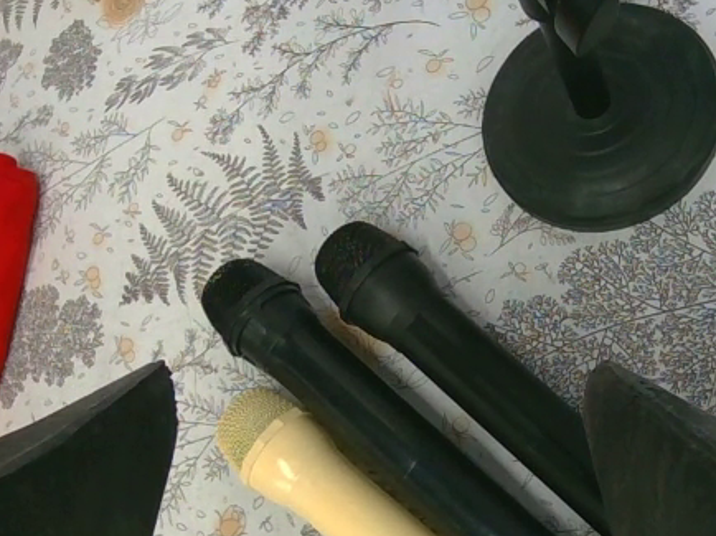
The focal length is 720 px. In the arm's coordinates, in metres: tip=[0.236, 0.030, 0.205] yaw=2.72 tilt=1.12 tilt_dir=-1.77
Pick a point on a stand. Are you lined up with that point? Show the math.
Stand: at (606, 98)
Going straight down, the gripper lands at: (556, 402)
Offset right in the image ≈ 0.029 m
Offset up in the image ≈ 0.133 m
Image right, in the arm's axes = (cos(yaw), sin(yaw)) = (cos(2.72), sin(2.72)) = (-0.912, 0.409)
Image up, in the arm's axes = (-sin(yaw), cos(yaw)) = (-0.409, -0.912)
Move = offset right * image right + offset up * image up = 0.029 * (-0.912, 0.409) + 0.133 * (-0.409, -0.912) = (-0.081, -0.109) m
Target = tip + move = (0.236, 0.030) + (-0.081, -0.109) = (0.155, -0.079) m
Length of the move = sqrt((-0.081)^2 + (-0.109)^2) = 0.136 m
Lined up (within 0.02 m)? 0.136 >= 0.02, so no
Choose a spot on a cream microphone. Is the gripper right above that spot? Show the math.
Cream microphone: at (286, 460)
Going straight down, the gripper lands at: (556, 402)
Offset right in the image ≈ -0.126 m
Offset up in the image ≈ -0.025 m
Image right, in the arm's axes = (cos(yaw), sin(yaw)) = (cos(2.72), sin(2.72)) = (-0.912, 0.409)
Image up, in the arm's axes = (-sin(yaw), cos(yaw)) = (-0.409, -0.912)
Move = offset right * image right + offset up * image up = -0.126 * (-0.912, 0.409) + (-0.025) * (-0.409, -0.912) = (0.125, -0.029) m
Target = tip + move = (0.236, 0.030) + (0.125, -0.029) = (0.361, 0.001) m
Length of the move = sqrt(0.125^2 + (-0.029)^2) = 0.128 m
Lined up (within 0.02 m)? 0.128 >= 0.02, so no
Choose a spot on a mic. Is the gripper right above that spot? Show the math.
Mic: at (261, 314)
Going straight down, the gripper lands at: (556, 402)
Offset right in the image ≈ -0.141 m
Offset up in the image ≈ 0.046 m
Image right, in the arm's axes = (cos(yaw), sin(yaw)) = (cos(2.72), sin(2.72)) = (-0.912, 0.409)
Image up, in the arm's axes = (-sin(yaw), cos(yaw)) = (-0.409, -0.912)
Move = offset right * image right + offset up * image up = -0.141 * (-0.912, 0.409) + 0.046 * (-0.409, -0.912) = (0.110, -0.100) m
Target = tip + move = (0.236, 0.030) + (0.110, -0.100) = (0.346, -0.070) m
Length of the move = sqrt(0.110^2 + (-0.100)^2) = 0.149 m
Lined up (within 0.02 m)? 0.149 >= 0.02, so no
